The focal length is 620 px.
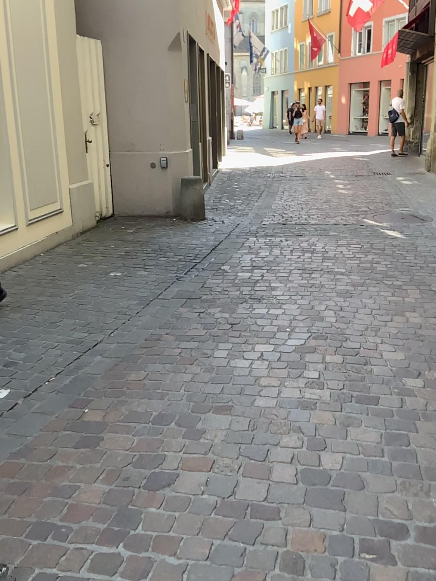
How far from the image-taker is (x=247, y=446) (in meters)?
2.54

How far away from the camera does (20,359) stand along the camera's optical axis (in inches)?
140

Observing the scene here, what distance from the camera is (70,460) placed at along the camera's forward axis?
8.12 feet

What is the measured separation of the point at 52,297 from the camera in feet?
15.1

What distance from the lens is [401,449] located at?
2.49m

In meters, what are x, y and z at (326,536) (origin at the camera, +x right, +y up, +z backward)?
(0.34, -0.78, -1.99)

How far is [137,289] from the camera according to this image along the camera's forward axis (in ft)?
15.8

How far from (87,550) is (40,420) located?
0.98 meters

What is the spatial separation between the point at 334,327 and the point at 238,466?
1.71m

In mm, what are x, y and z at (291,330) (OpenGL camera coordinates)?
(458, -247, -3873)

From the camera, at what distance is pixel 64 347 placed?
146 inches

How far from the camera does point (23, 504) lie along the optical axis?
2210 mm

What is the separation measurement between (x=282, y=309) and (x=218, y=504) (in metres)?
2.24

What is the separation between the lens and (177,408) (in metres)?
2.88

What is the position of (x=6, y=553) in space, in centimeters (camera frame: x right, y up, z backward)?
(-66, -82, -196)

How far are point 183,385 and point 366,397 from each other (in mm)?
899
